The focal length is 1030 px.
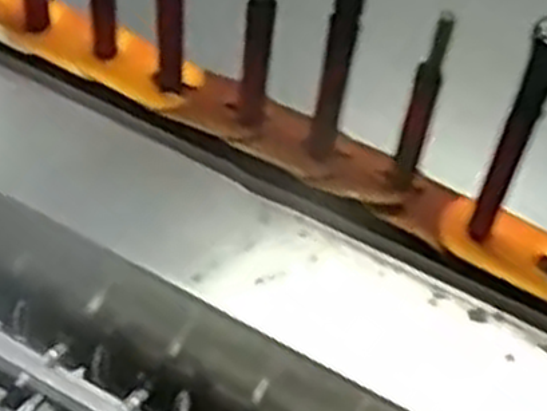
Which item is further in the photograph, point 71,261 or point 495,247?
point 71,261

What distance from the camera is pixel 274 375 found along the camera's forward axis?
2.209ft

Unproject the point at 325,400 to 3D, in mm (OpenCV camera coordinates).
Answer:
(34, 127, 665)

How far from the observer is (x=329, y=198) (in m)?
0.607

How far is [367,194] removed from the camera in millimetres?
598

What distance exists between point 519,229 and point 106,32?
27.4 cm

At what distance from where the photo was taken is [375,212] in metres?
0.599

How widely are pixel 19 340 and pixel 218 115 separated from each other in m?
0.209

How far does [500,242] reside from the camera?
59.4 cm

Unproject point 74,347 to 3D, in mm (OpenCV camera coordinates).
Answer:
(-135, 96, 689)

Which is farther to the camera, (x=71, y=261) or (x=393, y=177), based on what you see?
(x=71, y=261)

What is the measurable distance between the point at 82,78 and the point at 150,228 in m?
0.531

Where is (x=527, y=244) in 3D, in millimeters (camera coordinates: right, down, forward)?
(145, 23, 594)

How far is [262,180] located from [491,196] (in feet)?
0.444

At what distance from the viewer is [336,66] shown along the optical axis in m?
0.572

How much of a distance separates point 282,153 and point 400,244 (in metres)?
0.088

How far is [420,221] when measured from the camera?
1.946 feet

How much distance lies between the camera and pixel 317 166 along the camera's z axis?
2.039ft

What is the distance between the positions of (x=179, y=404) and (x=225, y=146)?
16.9 cm

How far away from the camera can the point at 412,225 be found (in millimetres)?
592
